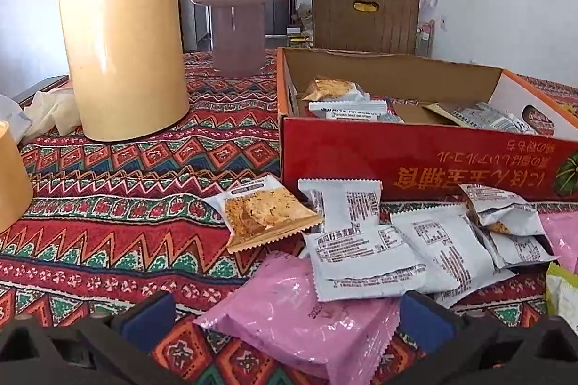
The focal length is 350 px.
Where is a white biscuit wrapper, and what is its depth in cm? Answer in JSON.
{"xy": [349, 204], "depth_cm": 24.5}
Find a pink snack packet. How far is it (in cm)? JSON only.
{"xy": [338, 342], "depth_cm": 15.5}
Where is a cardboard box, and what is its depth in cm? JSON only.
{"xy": [422, 157], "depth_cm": 24.8}
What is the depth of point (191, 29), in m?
3.332
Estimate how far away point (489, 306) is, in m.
0.191
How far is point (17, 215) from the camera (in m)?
0.251
